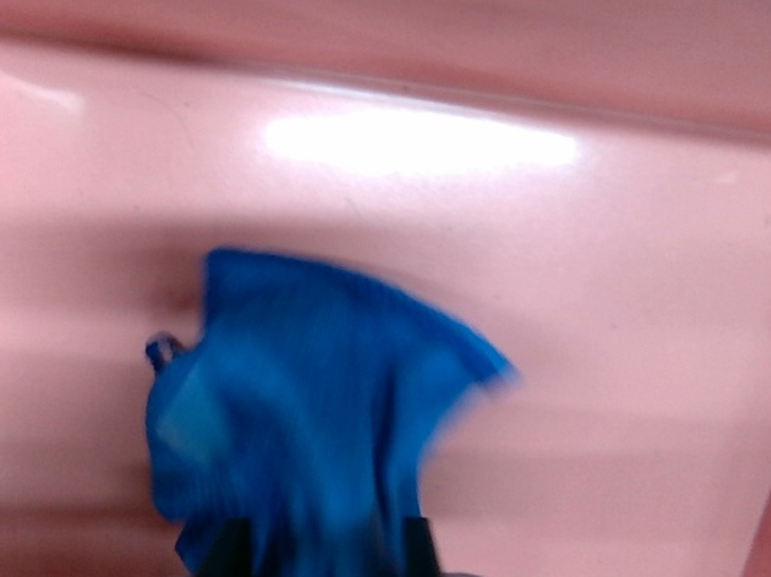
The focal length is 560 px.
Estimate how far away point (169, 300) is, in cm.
18.5
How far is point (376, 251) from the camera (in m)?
0.184
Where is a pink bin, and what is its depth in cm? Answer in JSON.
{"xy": [588, 175], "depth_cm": 18.0}
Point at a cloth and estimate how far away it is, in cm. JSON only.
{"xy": [293, 421], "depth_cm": 14.7}
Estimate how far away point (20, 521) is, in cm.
20.4
